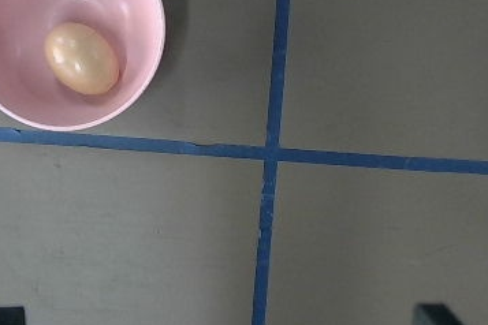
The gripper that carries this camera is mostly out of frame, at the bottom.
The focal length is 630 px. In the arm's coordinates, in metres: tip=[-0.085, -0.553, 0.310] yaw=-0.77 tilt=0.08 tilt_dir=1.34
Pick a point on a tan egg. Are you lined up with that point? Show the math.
Tan egg: at (82, 60)
Spot straight below the gripper: (201, 157)
Offset right in the picture ≈ -0.080 m
Offset up in the picture ≈ 0.071 m
Picture right, in the arm's axes = (cos(yaw), sin(yaw)) = (cos(-0.77), sin(-0.77)) = (0.718, -0.696)
Picture up, in the arm's axes = (-sin(yaw), cos(yaw)) = (0.696, 0.718)
Move = offset right · picture right + offset up · picture up = -0.080 · (0.718, -0.696) + 0.071 · (0.696, 0.718) = (-0.008, 0.107) m
Target = tip + move = (-0.085, -0.553) + (-0.008, 0.107) = (-0.093, -0.446) m
Length of the move = √((-0.008)² + 0.107²) = 0.107 m
Lined up (within 0.02 m)? 0.107 ≥ 0.02, so no
